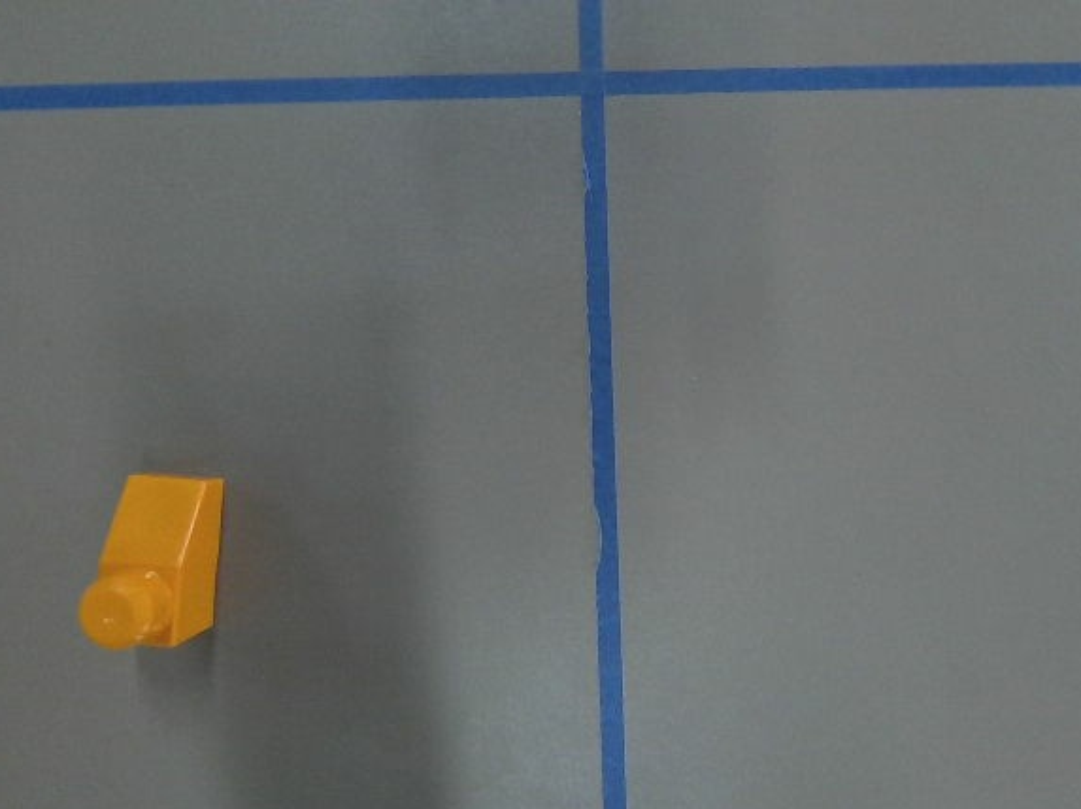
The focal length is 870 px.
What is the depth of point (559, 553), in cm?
37.1
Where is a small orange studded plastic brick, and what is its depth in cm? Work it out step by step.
Position in the image: (153, 562)
Edge pixels: (145, 645), (158, 476)
Apparent size = √((158 − 145)² + (645 − 476)²) = 169 px
True size ≈ 6.6 cm
Depth = focal length × true size ÷ apparent size = 870 × 6.6 ÷ 169 = 34.0 cm
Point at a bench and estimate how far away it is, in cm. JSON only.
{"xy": [883, 568], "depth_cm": 37.7}
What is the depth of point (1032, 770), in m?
0.381
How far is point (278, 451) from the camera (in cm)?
36.7
